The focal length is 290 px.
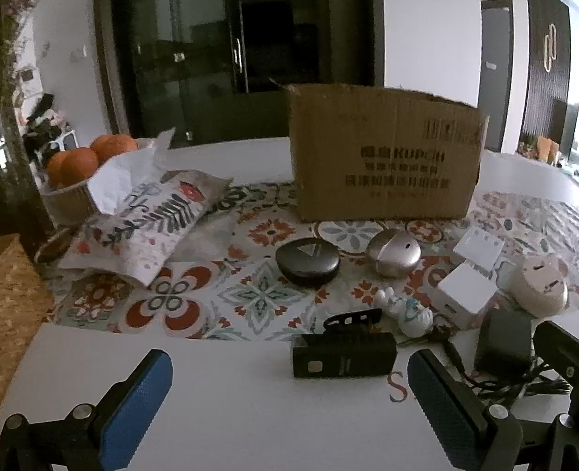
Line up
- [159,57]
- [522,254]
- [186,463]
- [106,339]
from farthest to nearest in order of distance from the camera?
[159,57]
[522,254]
[106,339]
[186,463]

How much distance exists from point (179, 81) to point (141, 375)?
5.751ft

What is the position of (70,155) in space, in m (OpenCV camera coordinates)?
(-0.359, -0.146, 0.359)

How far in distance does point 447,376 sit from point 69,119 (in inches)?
83.75

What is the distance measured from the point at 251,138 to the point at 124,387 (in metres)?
0.742

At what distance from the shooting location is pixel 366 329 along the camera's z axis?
0.625ft

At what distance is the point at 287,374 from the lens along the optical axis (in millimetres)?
184

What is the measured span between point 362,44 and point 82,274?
1.708 metres

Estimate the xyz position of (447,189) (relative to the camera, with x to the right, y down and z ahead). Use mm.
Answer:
(189, -60, 305)

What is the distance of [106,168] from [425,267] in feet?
1.124

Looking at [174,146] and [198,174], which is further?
[174,146]

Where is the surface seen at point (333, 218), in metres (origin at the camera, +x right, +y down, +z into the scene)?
(0.051, -0.020, 0.336)

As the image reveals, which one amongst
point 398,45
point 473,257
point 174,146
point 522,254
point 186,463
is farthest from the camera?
point 174,146

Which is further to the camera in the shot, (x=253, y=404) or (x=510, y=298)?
(x=510, y=298)

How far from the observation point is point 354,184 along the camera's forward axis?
1.012ft

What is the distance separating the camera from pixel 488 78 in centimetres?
244.2

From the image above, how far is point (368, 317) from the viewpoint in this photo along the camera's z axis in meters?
0.205

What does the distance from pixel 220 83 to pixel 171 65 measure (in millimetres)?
330

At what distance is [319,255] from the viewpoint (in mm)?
251

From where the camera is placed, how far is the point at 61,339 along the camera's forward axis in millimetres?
206

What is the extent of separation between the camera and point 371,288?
24.9 centimetres

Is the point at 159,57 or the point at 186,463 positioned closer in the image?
the point at 186,463

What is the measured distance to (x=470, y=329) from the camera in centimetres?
20.0
